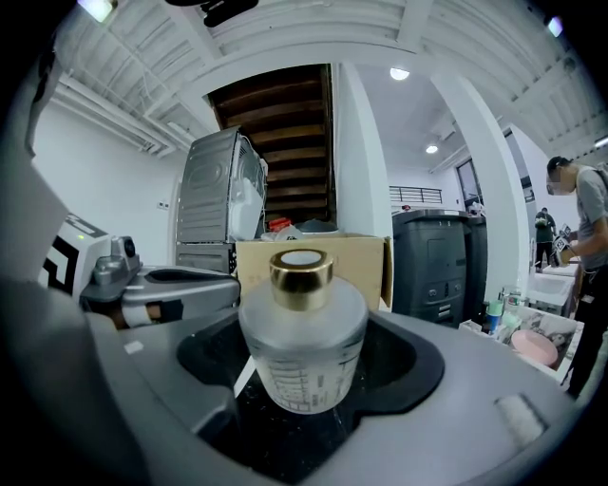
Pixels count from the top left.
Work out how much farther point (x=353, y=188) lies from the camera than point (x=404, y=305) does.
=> 286 millimeters.
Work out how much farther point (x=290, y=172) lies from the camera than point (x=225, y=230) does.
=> 1066 millimeters.
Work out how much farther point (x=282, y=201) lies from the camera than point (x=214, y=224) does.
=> 1494 millimeters.
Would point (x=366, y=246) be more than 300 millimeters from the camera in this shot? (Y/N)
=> Y.
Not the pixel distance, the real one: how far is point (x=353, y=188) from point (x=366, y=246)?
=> 722 millimeters.
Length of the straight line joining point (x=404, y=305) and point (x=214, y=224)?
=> 1235 millimeters.
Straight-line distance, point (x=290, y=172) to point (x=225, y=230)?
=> 1389 millimeters.
